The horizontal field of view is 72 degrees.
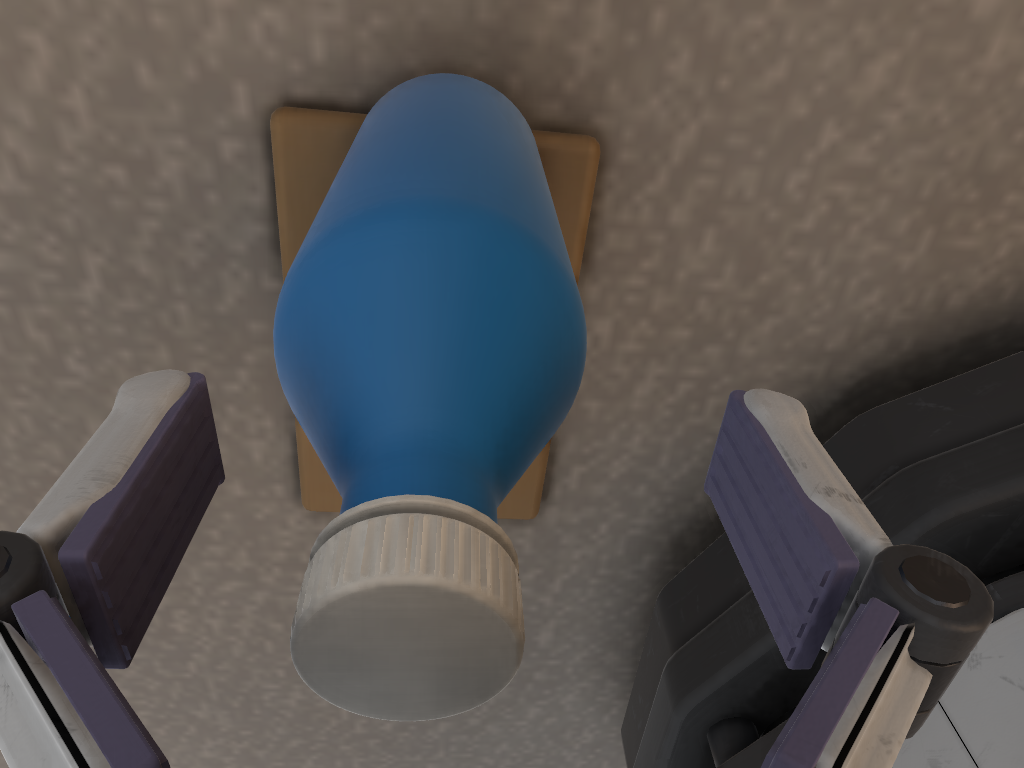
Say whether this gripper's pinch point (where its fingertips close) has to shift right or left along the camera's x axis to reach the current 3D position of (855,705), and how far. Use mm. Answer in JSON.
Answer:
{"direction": "right", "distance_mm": 46}

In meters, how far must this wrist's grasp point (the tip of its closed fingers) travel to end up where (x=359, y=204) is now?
0.054

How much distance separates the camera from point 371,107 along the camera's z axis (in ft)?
0.905

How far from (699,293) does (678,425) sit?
7.8 centimetres

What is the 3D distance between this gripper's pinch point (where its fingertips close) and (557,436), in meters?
0.240

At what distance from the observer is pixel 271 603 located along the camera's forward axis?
0.435 m

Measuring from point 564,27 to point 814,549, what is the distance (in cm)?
22.8

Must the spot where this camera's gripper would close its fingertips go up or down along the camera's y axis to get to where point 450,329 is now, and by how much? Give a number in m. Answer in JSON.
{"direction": "up", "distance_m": 0.019}

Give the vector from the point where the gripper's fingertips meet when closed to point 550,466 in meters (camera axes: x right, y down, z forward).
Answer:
(0.029, 0.036, 0.248)

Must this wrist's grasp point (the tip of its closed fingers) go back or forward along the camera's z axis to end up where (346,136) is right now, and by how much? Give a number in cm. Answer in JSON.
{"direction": "forward", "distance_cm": 13.3}

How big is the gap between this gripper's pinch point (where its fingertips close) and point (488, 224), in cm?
4.2

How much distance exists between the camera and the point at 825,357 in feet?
1.159

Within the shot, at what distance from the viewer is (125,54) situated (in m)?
0.261

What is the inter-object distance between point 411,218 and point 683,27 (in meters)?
0.184

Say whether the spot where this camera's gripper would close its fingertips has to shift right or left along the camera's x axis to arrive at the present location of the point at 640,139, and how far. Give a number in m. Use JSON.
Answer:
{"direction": "right", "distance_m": 0.060}

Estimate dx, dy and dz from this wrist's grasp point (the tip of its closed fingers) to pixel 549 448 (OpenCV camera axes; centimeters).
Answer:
(2.7, 2.4, 23.0)

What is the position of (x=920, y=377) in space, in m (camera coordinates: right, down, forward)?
(0.211, -0.003, 0.363)

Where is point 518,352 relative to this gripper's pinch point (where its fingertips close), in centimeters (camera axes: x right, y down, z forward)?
(0.9, -1.5, -0.4)

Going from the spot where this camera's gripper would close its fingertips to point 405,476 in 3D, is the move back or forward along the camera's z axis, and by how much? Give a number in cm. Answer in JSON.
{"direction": "back", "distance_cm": 2.9}

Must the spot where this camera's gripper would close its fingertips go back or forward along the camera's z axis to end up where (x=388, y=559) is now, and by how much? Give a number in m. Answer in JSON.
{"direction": "back", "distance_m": 0.046}
